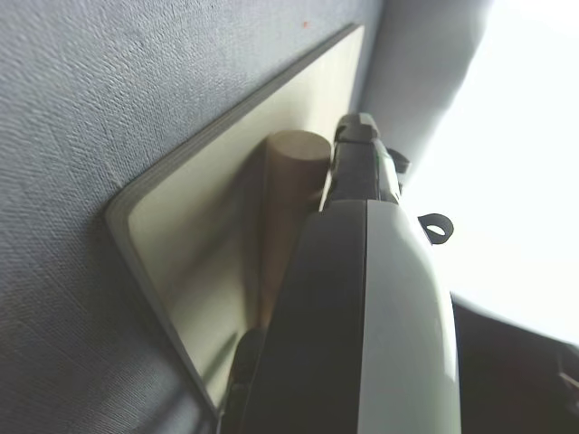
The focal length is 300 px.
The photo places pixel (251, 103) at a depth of 116 millimetres.
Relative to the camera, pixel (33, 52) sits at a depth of 50 millimetres.
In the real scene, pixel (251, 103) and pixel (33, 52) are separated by 73 millimetres, point to point.
